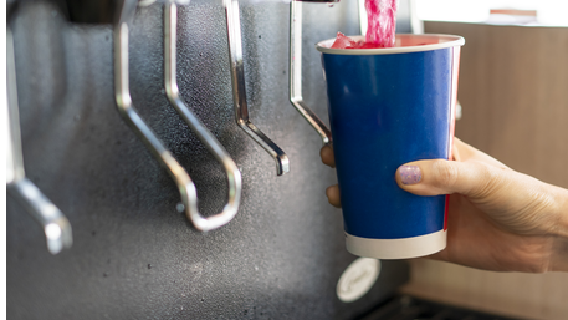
What is the depth value of the surface at (x=341, y=96)?
Answer: Roughly 60.3 cm from the viewpoint.
What is the depth value of the blue paper cup at (x=390, y=137)?
Answer: Roughly 60.2 cm from the viewpoint.
What is the depth value of the surface at (x=75, y=37)?
Answer: Roughly 55.2 cm from the viewpoint.
